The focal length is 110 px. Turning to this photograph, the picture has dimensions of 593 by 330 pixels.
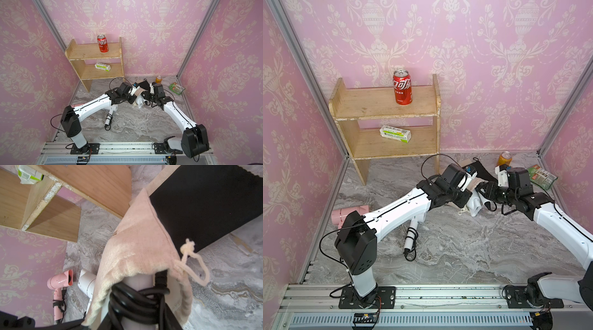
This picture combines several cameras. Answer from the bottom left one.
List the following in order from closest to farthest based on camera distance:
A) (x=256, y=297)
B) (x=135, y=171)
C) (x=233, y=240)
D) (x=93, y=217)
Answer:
1. (x=256, y=297)
2. (x=233, y=240)
3. (x=135, y=171)
4. (x=93, y=217)

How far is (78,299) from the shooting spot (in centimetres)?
49.7

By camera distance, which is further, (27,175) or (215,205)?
(27,175)

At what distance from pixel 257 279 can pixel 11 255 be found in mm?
887

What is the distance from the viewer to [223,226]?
182mm

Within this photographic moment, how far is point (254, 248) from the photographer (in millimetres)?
171

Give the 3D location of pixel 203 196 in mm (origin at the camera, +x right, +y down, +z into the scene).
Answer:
(153, -101, 219)

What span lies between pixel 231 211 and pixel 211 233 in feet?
0.15

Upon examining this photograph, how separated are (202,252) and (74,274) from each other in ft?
1.89

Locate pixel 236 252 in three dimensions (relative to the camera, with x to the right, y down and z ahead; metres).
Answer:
(0.193, 0.008, 0.185)

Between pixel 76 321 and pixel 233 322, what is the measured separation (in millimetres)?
244

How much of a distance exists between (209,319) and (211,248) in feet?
0.42

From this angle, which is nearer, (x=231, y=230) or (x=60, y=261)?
(x=231, y=230)

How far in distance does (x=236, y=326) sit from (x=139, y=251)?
22.4cm

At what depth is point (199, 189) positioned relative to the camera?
0.23 m

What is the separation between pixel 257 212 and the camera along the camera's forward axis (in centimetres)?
15.5

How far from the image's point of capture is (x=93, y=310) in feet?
0.33

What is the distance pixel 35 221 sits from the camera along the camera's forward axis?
0.48 m

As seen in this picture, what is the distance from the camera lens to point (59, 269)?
2.325 ft

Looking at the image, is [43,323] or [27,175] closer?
[27,175]

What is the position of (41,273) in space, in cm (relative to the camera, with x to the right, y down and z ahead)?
(-51.3, 13.7, 63.9)

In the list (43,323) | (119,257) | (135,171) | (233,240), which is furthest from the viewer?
(43,323)

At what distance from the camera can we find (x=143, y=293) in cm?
7.8
